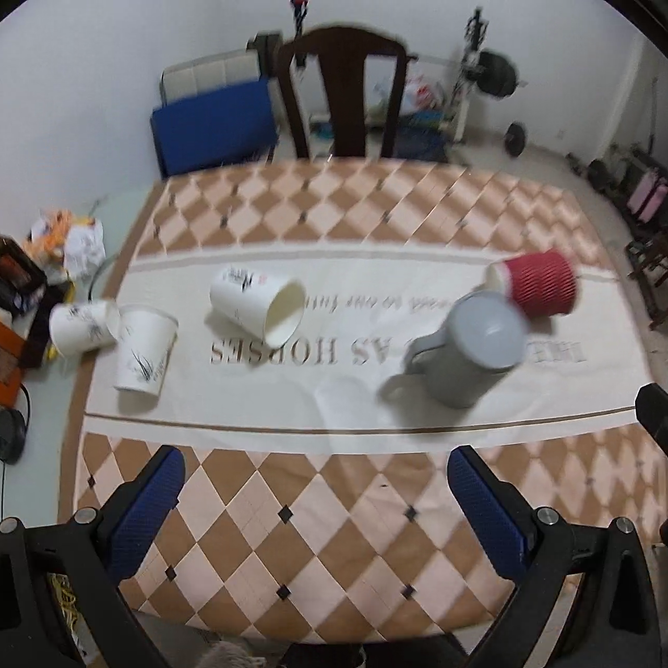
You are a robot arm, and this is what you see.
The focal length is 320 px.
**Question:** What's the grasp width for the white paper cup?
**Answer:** Maybe 2.5 inches.

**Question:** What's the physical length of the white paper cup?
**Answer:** around 4.2 inches

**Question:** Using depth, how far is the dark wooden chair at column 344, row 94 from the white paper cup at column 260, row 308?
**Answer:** roughly 34.4 inches

